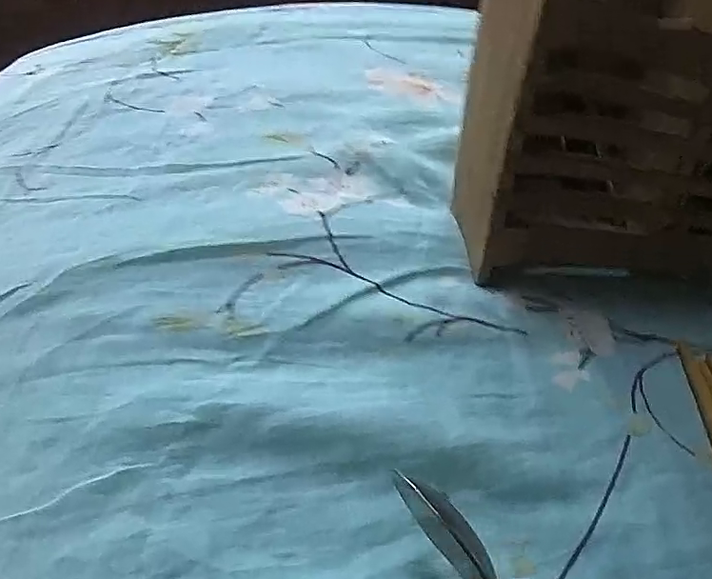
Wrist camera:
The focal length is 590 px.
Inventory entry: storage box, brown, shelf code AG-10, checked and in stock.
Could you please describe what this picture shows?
A brown, box-like object with rows of dark openings stands on a light blue floral cloth, with a pointed metallic object at the bottom edge and part of a yellowish item at the right.
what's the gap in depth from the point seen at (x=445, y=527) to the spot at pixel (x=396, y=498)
It's 2.8 cm farther away.
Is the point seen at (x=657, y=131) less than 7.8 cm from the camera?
no
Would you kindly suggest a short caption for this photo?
Brown slotted box on blue floral fabric
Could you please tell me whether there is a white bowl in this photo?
No, there isn't.
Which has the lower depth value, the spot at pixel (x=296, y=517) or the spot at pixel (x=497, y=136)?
Closer: the spot at pixel (x=296, y=517)
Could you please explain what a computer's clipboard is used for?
It temporarily holds copied or cut content so that it can be pasted elsewhere.
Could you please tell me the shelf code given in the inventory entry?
The shelf code is AG-10.
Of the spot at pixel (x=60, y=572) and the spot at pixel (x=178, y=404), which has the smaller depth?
That would be the spot at pixel (x=60, y=572).
